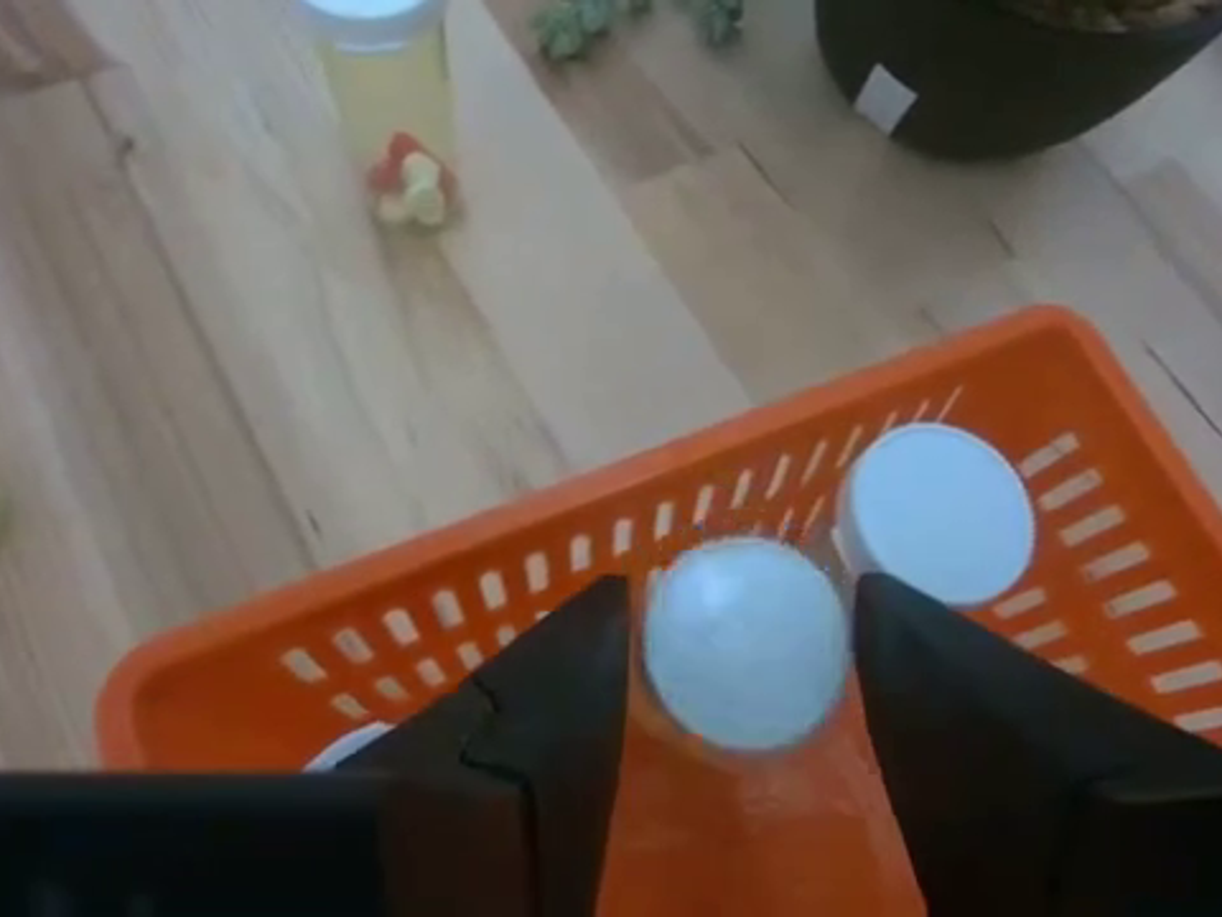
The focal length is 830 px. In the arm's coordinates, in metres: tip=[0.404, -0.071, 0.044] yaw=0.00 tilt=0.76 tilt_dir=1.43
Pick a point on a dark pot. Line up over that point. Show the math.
Dark pot: at (1014, 80)
Spot straight below the gripper: (743, 602)
Gap right in the image ≈ 0.069 m
Gap up in the image ≈ 0.121 m
Image right, in the arm's axes = (cos(yaw), sin(yaw)) = (cos(0.00), sin(0.00)) = (1.000, 0.000)
Image up, in the arm's axes = (-sin(yaw), cos(yaw)) = (0.000, 1.000)
Move = gap right · image right + gap up · image up = 0.069 · (1.000, 0.000) + 0.121 · (0.000, 1.000) = (0.069, 0.121) m
Goal = tip + move = (0.404, -0.071) + (0.069, 0.121) = (0.473, 0.050) m
Distance to move = √(0.069² + 0.121²) = 0.139 m
Lined up before the move (within 0.02 m)? 0.139 ≥ 0.02, so no
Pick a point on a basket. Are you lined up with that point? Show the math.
Basket: at (1146, 607)
Spot straight below the gripper: (743, 602)
Gap right in the image ≈ 0.073 m
Gap up in the image ≈ 0.006 m
Image right, in the arm's axes = (cos(yaw), sin(yaw)) = (cos(0.00), sin(0.00)) = (1.000, 0.000)
Image up, in the arm's axes = (-sin(yaw), cos(yaw)) = (0.000, 1.000)
Move = gap right · image right + gap up · image up = 0.073 · (1.000, 0.000) + 0.006 · (0.000, 1.000) = (0.073, 0.006) m
Goal = tip + move = (0.404, -0.071) + (0.073, 0.006) = (0.477, -0.065) m
Distance to move = √(0.073² + 0.006²) = 0.073 m
Lined up (within 0.02 m)? 0.073 ≥ 0.02, so no
